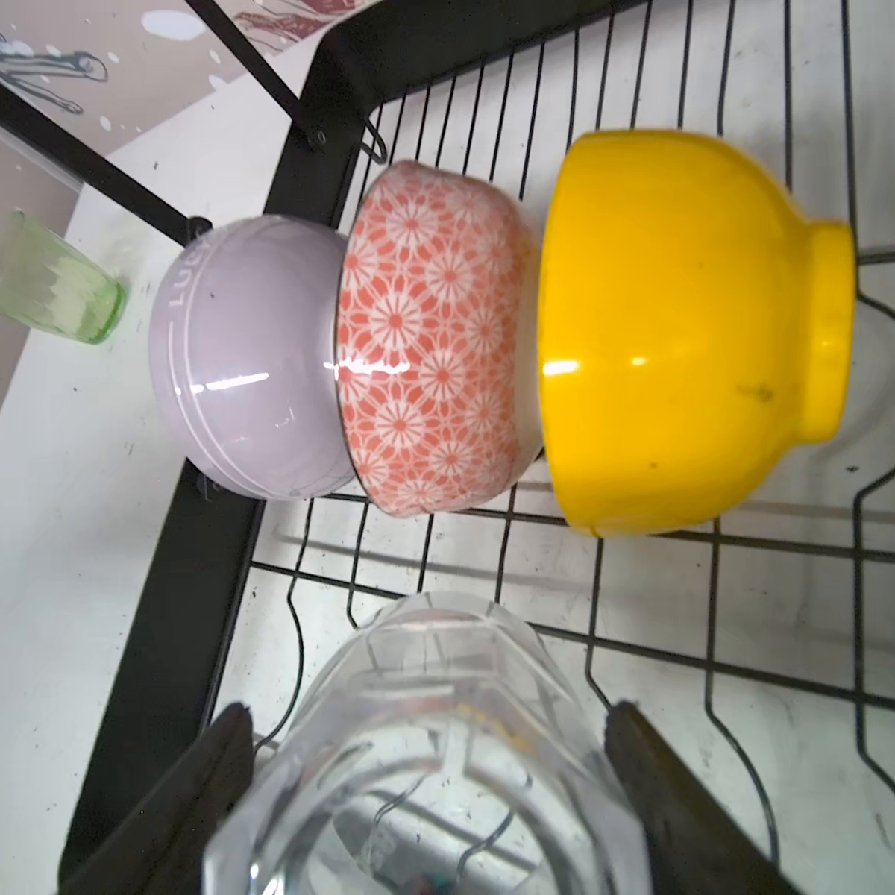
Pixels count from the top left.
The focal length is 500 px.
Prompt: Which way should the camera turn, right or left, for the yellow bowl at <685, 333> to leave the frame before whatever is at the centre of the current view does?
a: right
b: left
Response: b

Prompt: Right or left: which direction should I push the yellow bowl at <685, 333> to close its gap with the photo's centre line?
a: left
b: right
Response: a

